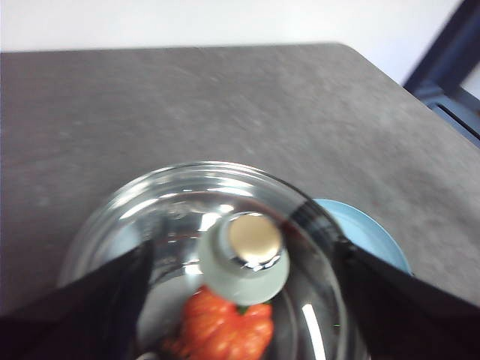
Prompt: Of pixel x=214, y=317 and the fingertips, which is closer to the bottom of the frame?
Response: pixel x=214, y=317

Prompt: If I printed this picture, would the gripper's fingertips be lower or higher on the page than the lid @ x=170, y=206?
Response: lower

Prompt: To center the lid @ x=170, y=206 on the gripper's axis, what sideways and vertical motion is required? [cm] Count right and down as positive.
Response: [-7.2, 6.5]

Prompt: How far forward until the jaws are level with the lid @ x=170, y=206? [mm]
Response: 188

